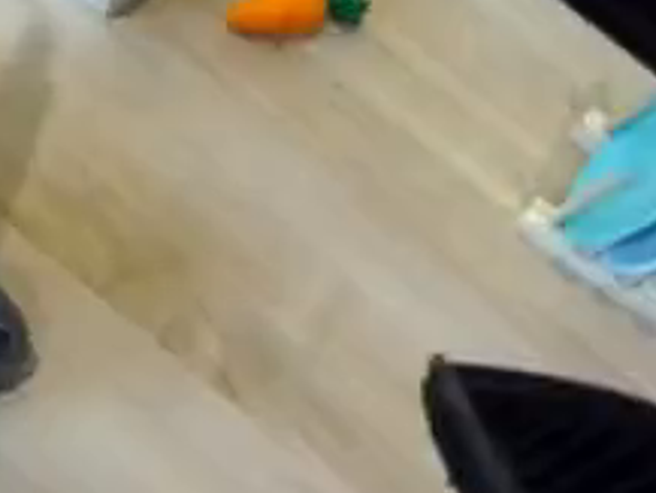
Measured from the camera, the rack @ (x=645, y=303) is 24 inches away.
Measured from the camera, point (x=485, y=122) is 25 inches away.
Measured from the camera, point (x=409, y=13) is 25 inches away.
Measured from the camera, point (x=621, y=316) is 24 inches away.
